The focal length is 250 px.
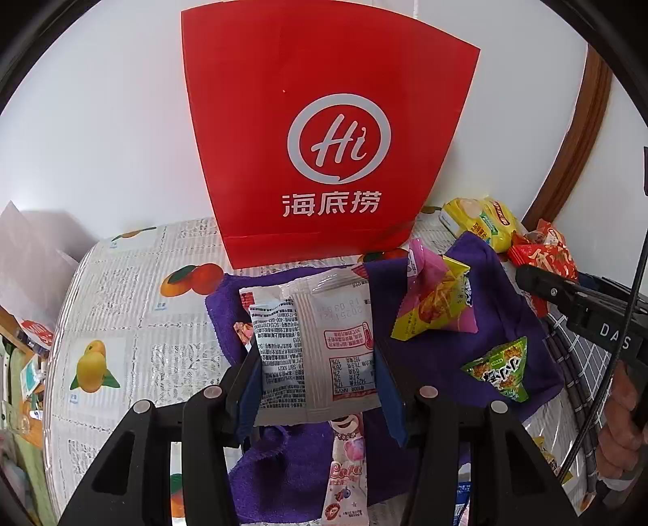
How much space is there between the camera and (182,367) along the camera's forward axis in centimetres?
20.2

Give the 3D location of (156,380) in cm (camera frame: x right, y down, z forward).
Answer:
(-15.9, 9.5, 18.8)

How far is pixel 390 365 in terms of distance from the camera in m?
0.09

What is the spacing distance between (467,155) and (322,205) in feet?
1.00

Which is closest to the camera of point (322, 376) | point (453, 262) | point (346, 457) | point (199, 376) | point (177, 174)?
point (322, 376)

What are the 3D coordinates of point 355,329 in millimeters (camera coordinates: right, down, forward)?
(16, 22, 113)

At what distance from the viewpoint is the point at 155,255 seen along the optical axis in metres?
0.29

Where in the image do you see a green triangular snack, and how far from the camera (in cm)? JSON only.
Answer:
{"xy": [502, 370], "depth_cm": 18.4}

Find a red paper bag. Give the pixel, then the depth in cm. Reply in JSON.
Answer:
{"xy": [332, 134], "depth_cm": 16.6}

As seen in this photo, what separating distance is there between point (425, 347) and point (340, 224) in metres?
0.15

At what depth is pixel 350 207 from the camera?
23.6cm

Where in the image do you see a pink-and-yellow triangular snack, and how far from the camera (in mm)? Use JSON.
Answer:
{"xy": [438, 300], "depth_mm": 215}

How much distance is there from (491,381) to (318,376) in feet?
0.67

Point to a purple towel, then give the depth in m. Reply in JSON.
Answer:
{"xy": [482, 323], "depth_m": 0.252}

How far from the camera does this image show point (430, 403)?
0.222 feet

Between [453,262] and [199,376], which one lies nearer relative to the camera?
[199,376]

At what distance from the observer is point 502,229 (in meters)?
0.32

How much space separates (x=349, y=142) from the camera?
0.17 metres

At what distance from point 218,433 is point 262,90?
187 millimetres

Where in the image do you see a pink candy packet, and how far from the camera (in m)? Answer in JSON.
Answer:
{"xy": [346, 478], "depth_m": 0.124}

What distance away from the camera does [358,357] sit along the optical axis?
0.11m

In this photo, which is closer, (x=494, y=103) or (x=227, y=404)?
(x=227, y=404)

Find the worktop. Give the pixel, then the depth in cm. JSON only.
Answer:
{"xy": [122, 316], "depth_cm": 22.3}
